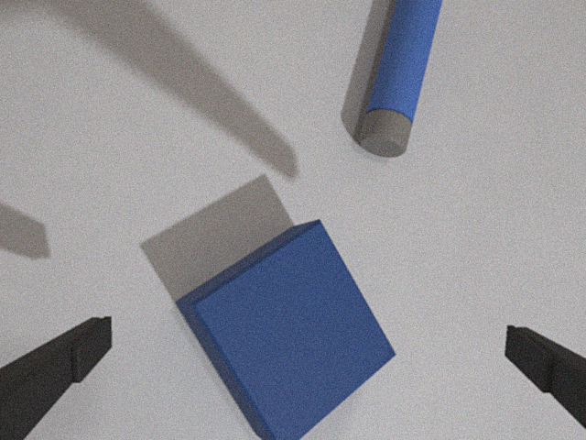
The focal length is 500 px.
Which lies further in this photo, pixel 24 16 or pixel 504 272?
pixel 504 272

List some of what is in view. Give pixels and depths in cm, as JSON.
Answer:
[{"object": "marker", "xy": [399, 78], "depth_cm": 19.0}, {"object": "block", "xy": [287, 332], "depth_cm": 15.1}]

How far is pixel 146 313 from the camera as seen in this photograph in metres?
0.159

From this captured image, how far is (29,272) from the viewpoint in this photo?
0.147 m

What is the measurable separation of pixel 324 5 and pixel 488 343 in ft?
0.517

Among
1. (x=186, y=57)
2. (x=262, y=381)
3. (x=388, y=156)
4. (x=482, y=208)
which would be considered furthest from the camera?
(x=482, y=208)

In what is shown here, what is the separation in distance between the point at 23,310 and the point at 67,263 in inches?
0.70

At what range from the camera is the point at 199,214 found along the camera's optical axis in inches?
6.69

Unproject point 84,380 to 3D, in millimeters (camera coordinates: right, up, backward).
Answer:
(-63, -48, -149)

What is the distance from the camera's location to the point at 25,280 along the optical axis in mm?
146

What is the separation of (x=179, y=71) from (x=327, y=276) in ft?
0.287

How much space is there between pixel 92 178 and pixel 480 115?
0.557 ft

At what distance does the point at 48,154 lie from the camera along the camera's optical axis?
0.502 feet

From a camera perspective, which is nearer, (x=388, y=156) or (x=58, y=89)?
(x=58, y=89)

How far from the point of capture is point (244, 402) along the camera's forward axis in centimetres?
15.3

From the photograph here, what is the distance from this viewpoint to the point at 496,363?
21.4cm

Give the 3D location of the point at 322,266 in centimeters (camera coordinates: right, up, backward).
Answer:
(1.0, -1.5, -15.9)

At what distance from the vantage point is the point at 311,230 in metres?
0.159
